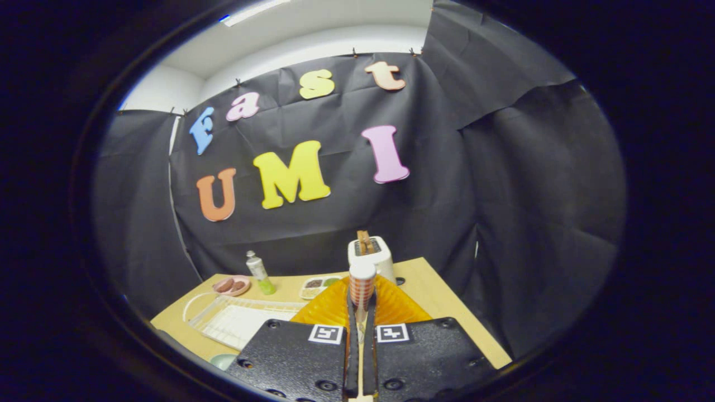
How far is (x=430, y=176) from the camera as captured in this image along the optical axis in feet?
2.55

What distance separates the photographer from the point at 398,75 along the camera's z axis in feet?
2.31

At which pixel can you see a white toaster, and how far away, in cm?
[371,252], 51.4 cm

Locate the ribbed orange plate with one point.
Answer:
(397, 307)

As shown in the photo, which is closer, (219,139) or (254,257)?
(254,257)

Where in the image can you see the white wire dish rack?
(241,321)

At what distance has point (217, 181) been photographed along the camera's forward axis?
71.1 cm

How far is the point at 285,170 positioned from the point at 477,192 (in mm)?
905

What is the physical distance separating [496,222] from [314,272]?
87.6 centimetres

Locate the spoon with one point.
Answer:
[362,281]

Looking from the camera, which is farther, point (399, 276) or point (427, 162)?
point (427, 162)

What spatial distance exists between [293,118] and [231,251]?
851mm

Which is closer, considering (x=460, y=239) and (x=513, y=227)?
(x=513, y=227)

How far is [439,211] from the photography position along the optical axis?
0.78m

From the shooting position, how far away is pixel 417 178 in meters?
0.78

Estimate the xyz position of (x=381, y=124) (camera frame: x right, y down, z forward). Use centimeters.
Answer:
(8.5, -42.5, 74.6)

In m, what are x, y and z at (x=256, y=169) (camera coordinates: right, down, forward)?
(-0.501, -0.196, 0.728)

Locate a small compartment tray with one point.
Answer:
(318,286)

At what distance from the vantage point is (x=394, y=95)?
0.73 meters

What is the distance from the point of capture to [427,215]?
789 millimetres

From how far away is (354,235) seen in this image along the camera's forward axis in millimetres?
783

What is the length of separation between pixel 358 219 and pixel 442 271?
1.753ft

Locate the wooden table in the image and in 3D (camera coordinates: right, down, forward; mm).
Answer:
(442, 301), at (218, 303, 390)
